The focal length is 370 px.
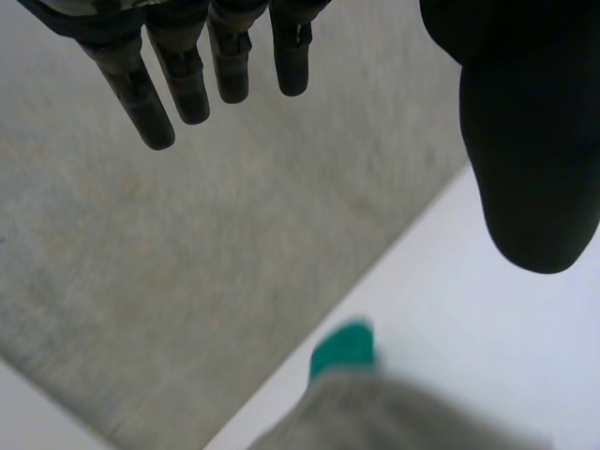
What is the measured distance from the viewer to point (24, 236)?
563 millimetres

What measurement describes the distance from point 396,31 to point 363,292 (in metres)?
0.521

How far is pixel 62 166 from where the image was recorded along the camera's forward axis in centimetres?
57.6

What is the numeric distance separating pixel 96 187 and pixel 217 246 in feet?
0.707

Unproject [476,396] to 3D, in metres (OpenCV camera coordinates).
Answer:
(0.159, 0.152, 0.330)

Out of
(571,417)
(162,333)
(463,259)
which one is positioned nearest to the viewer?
(571,417)

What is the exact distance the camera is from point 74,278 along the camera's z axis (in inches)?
22.94

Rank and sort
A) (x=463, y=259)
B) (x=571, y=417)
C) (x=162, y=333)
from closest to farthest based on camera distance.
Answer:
(x=571, y=417) < (x=463, y=259) < (x=162, y=333)

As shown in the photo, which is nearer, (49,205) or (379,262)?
(49,205)

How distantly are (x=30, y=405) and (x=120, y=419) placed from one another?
13.3 cm

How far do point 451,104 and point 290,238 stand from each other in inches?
17.60

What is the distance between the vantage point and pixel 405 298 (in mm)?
539

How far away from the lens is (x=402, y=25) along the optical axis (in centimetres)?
73.6

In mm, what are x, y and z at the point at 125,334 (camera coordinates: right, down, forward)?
(-290, 175, 604)

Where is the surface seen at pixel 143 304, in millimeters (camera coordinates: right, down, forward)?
(-262, 127, 611)

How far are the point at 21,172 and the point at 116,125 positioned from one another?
158 mm

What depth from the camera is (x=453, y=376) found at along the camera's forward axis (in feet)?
1.199

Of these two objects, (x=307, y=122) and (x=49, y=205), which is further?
(x=307, y=122)

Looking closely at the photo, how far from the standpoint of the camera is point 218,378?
64.5 cm

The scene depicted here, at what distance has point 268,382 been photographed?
0.656 m

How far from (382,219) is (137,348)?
0.498 m

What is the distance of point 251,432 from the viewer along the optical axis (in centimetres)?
56.4
